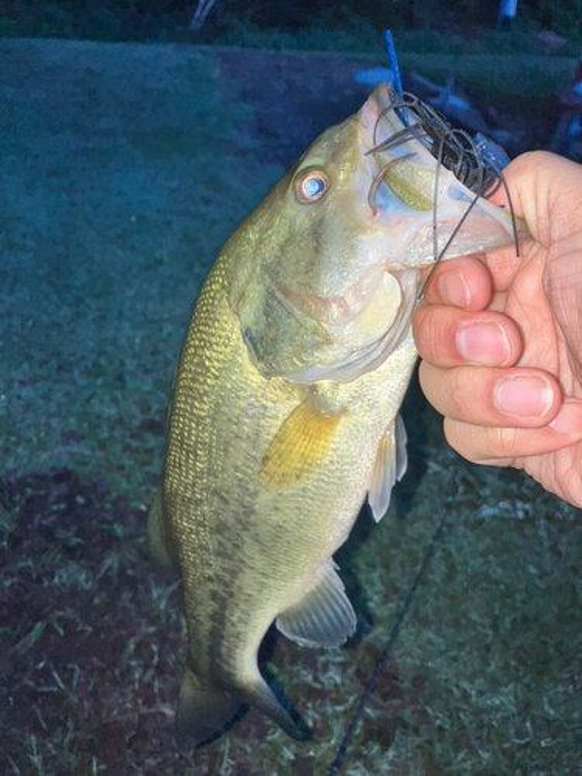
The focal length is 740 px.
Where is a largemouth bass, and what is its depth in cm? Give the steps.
Position in the image: (298, 398)
Edge pixels: (196, 737), (391, 95)
Apparent span = √((391 - 196)² + (737 - 95)²) = 671 px
Physical span ≈ 26.0 cm
Distance = focal length · physical span / apparent span = 740 · 26.0 / 671 = 28.7 cm
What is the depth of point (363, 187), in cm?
23.5
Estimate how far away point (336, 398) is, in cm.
28.3
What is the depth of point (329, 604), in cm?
33.6
